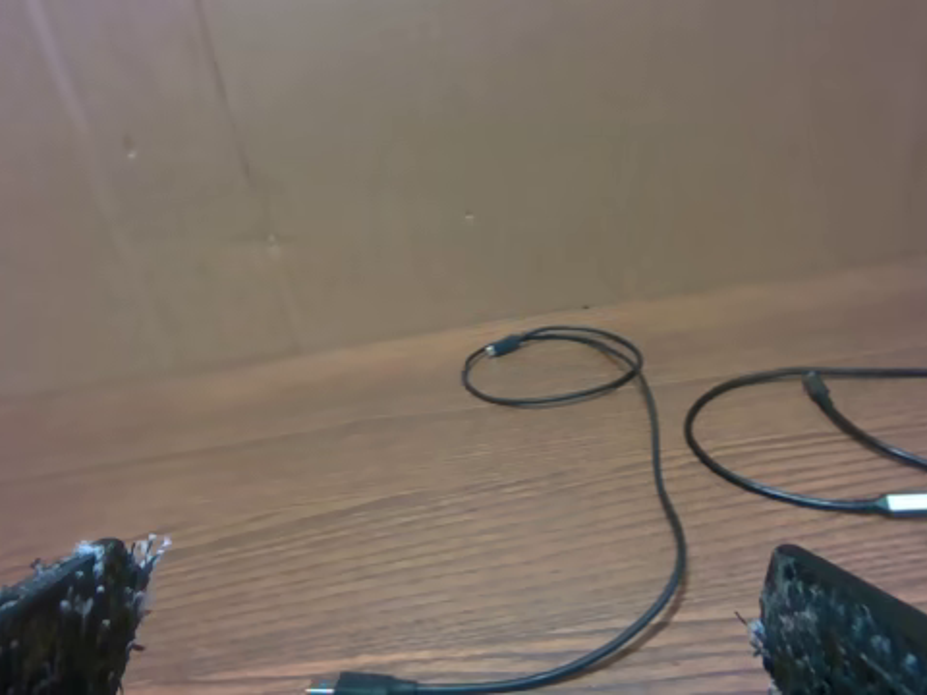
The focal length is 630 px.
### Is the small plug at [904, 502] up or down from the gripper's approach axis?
Down

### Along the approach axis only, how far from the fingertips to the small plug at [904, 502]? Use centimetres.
18.8 cm

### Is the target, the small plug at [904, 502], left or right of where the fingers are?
Right

